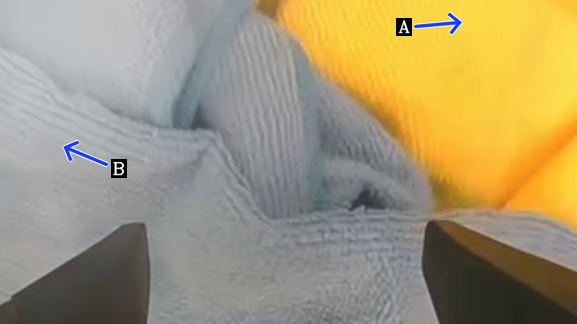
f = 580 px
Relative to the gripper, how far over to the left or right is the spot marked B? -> left by 4.7 centimeters
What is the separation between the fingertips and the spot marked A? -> 10.5 centimeters
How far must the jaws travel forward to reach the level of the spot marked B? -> 2.5 centimeters
